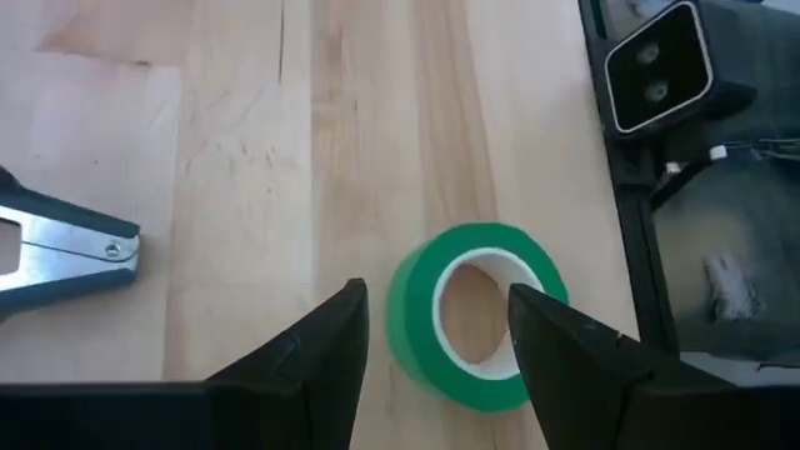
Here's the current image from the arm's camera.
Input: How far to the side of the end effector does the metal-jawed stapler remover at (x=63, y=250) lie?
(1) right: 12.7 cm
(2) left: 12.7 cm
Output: (2) left: 12.7 cm
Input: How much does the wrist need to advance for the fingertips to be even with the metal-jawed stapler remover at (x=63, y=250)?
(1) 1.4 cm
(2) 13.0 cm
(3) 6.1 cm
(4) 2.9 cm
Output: (4) 2.9 cm
